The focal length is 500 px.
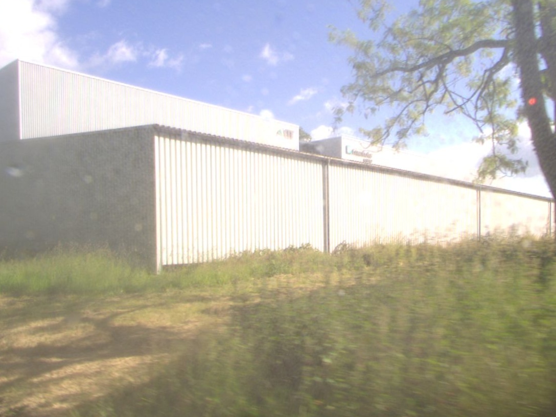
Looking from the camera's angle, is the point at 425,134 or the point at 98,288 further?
the point at 98,288

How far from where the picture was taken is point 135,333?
733cm

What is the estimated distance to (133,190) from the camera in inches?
621

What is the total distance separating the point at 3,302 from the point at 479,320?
34.2ft

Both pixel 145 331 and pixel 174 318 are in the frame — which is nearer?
pixel 145 331

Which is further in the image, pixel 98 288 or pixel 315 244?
pixel 315 244

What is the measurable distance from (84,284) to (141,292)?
1.83 metres

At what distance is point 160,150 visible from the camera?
1501 cm

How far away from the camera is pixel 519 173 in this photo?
12545 mm

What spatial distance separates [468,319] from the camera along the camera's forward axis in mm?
3760

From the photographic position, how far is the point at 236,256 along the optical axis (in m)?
16.4

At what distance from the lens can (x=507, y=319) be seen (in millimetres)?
3835

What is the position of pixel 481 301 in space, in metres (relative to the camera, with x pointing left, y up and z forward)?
(-1.58, -0.69, 3.74)

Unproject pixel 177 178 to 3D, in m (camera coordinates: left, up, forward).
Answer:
(2.96, 0.85, 15.37)

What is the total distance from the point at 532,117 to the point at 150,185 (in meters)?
10.8

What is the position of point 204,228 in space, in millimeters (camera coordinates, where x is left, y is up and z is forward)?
(2268, -612, 15923)

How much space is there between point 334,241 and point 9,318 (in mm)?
13344

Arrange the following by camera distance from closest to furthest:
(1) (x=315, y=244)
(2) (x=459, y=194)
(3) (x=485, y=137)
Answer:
(3) (x=485, y=137) < (1) (x=315, y=244) < (2) (x=459, y=194)

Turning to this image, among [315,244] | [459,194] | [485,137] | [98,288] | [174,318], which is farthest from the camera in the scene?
[459,194]

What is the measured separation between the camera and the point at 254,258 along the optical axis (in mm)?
15280

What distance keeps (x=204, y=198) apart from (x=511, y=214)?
26874mm

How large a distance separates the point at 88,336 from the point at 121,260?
20.6 feet

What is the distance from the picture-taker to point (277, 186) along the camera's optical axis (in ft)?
59.8
